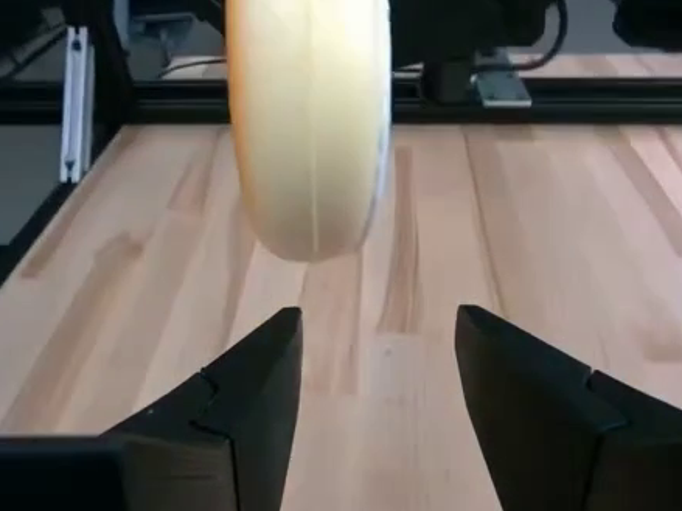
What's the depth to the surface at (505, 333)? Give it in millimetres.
89 mm.

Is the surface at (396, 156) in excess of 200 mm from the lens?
Yes.

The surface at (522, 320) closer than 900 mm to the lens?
Yes.

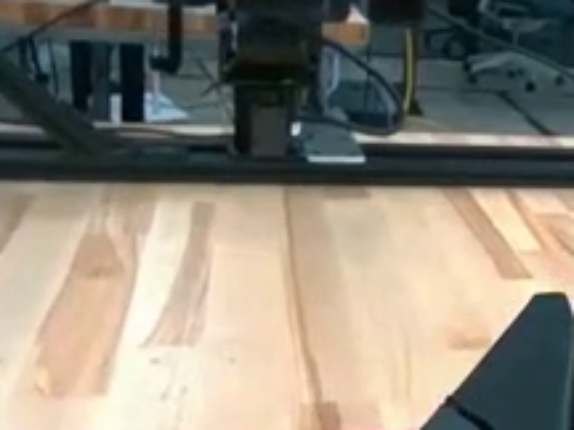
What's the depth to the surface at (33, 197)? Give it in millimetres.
731 mm.

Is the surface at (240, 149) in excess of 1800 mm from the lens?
No.

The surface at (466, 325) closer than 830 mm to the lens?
Yes.

